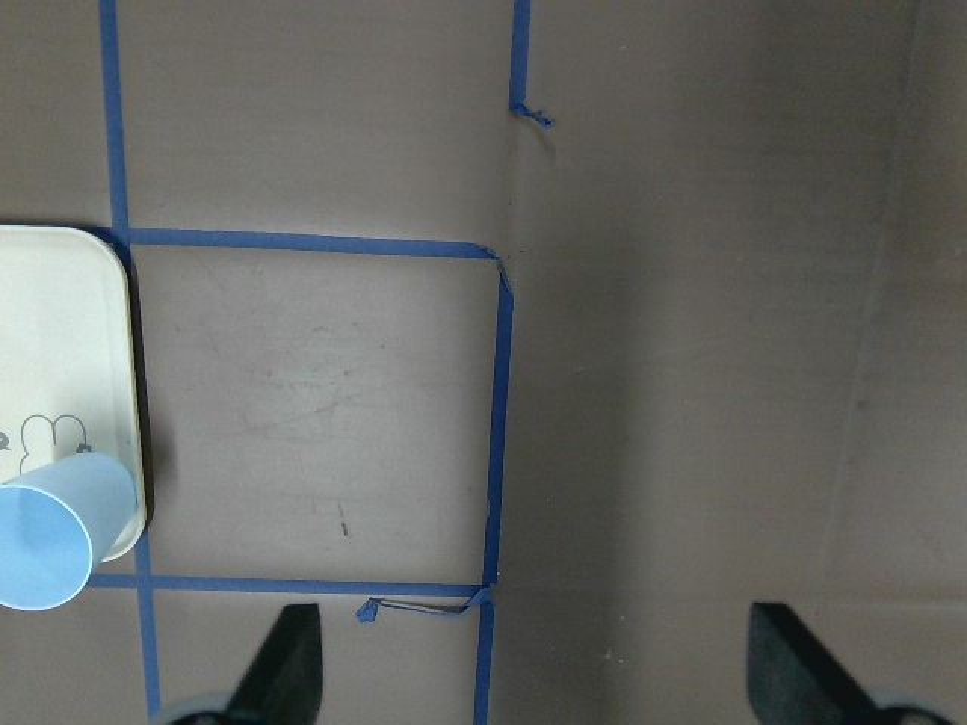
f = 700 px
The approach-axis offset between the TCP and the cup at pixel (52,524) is 28 cm.
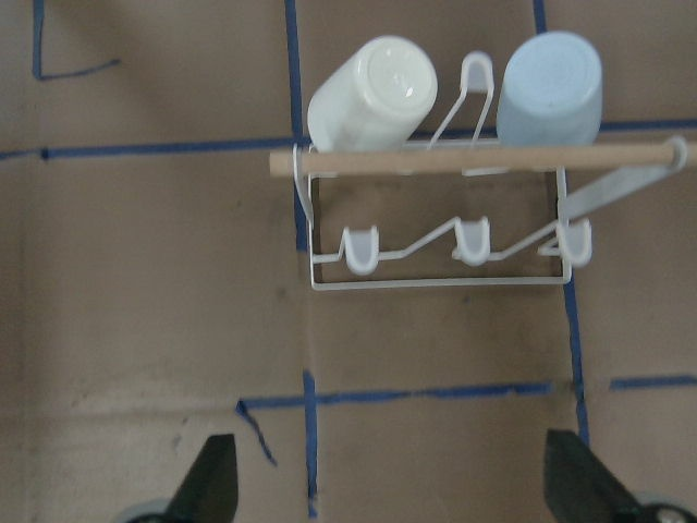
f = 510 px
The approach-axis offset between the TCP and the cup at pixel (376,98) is 16 cm.
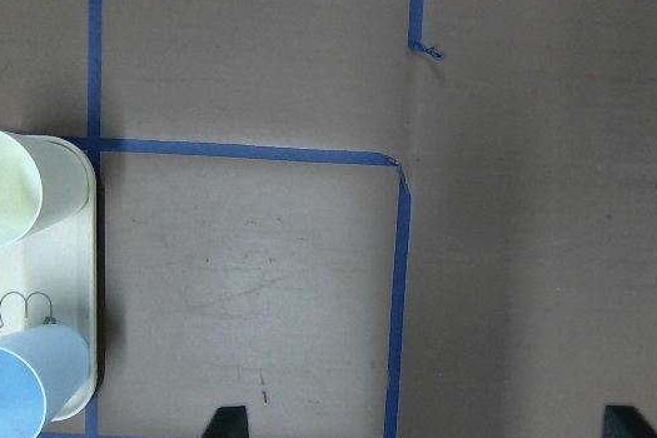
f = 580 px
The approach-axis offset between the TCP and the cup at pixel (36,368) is 21 cm.
